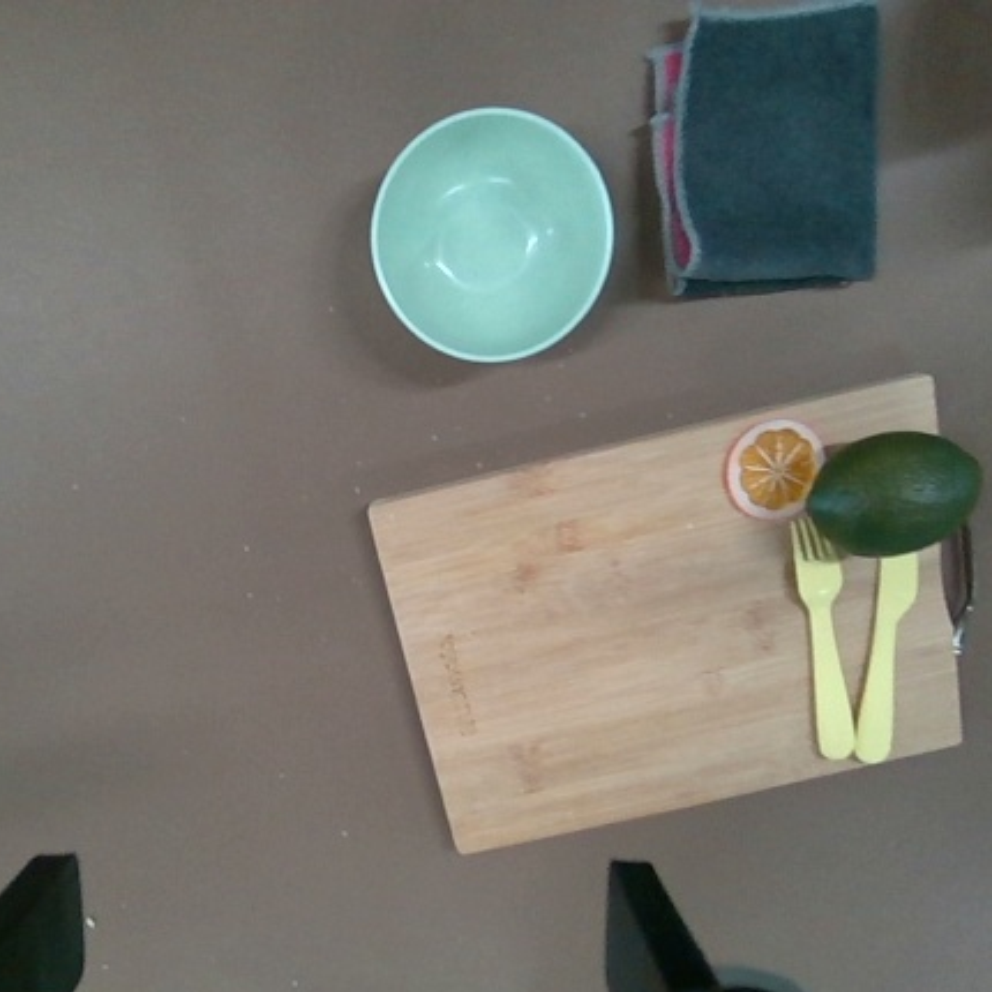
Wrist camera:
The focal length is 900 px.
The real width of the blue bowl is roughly 0.121 meters.
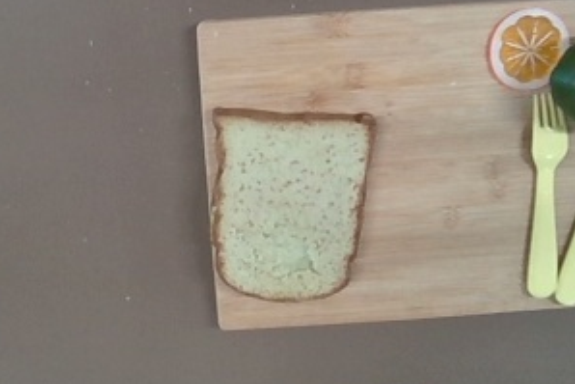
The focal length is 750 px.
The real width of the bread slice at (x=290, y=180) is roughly 0.111 meters.
